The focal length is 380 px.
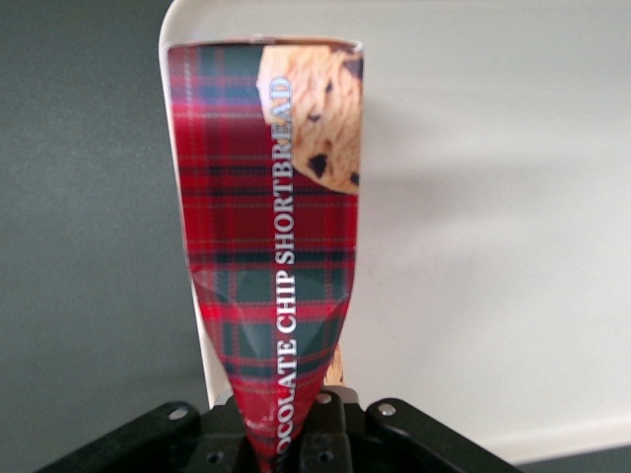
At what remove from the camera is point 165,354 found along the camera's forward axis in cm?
21.3

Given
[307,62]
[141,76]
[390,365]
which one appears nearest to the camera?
[307,62]

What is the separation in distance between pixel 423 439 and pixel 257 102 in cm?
8.7

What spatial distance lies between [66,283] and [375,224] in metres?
0.166

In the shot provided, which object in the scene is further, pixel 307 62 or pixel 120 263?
pixel 120 263

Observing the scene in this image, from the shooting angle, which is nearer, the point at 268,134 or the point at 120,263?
the point at 268,134

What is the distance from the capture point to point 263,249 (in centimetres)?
7.6

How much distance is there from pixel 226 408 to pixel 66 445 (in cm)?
16.8

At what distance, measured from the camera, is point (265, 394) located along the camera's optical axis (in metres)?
0.083

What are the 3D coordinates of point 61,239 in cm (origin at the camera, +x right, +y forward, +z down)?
(-13.1, 19.4, -0.1)

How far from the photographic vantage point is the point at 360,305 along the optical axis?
0.221 metres

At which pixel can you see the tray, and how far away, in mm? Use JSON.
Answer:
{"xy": [493, 247], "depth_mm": 226}

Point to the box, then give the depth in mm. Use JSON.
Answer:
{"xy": [271, 227], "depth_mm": 76}

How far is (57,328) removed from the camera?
0.664 ft

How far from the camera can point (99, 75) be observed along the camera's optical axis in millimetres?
181

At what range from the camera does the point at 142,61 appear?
0.598 feet

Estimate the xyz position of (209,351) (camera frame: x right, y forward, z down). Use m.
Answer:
(-0.058, 0.204, 0.059)

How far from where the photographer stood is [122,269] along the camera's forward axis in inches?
7.90

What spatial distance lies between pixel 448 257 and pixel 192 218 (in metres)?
0.179
